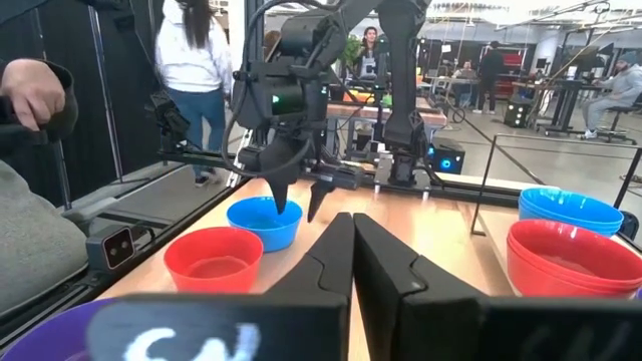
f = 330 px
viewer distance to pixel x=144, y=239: 45.7 centimetres
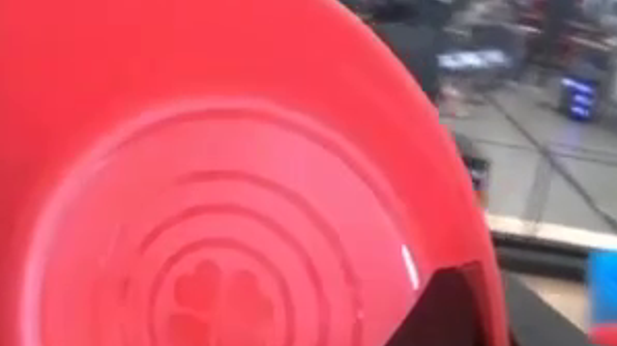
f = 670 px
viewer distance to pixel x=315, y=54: 13.0 centimetres
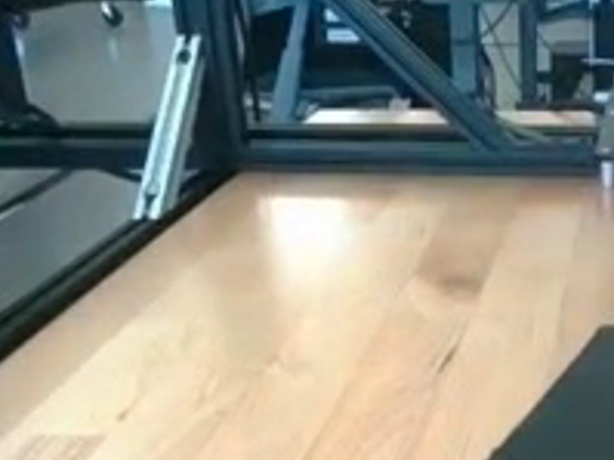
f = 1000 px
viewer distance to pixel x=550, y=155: 70.9 centimetres
